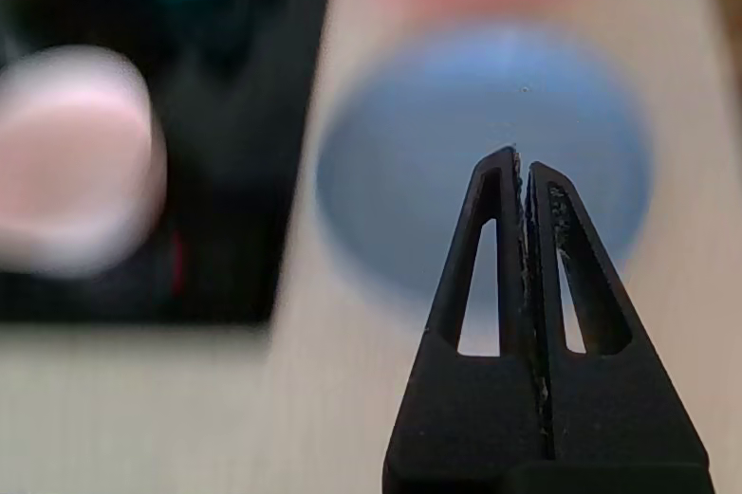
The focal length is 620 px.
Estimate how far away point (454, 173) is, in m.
0.413
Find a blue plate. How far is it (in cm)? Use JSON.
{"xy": [491, 87], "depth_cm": 44.3}
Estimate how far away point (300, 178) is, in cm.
41.9
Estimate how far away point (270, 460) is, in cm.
33.3
